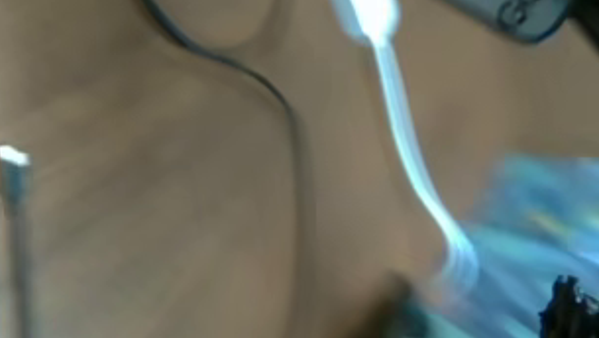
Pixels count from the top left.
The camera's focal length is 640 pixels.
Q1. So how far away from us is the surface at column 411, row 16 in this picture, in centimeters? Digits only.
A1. 73.5

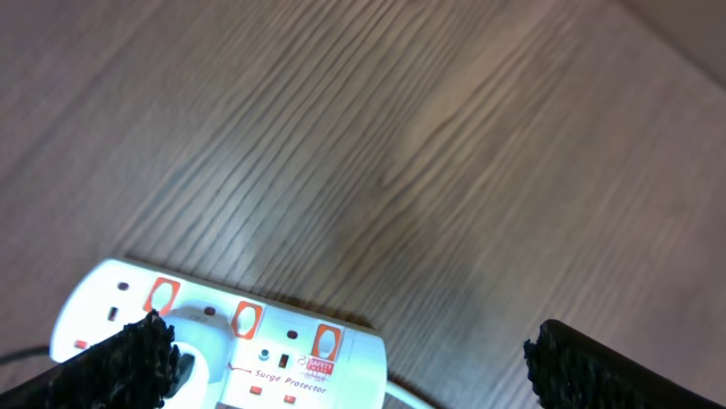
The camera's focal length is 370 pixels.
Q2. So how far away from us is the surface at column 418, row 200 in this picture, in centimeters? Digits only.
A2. 27.9

